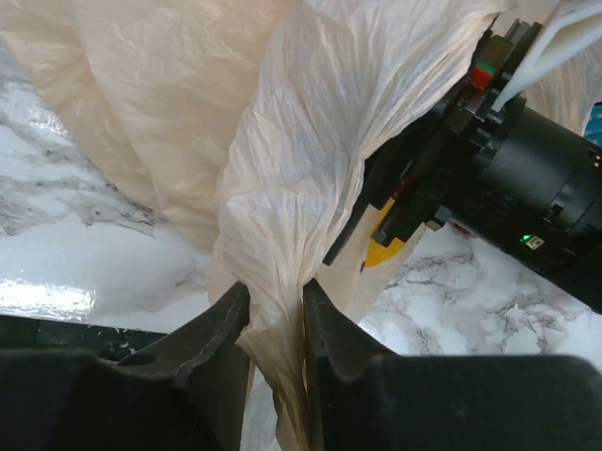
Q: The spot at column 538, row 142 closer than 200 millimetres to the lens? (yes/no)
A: yes
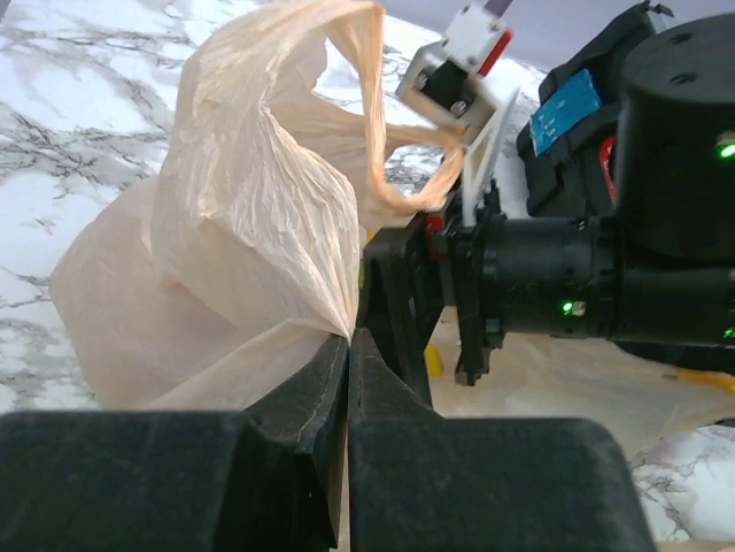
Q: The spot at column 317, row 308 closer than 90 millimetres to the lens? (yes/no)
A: no
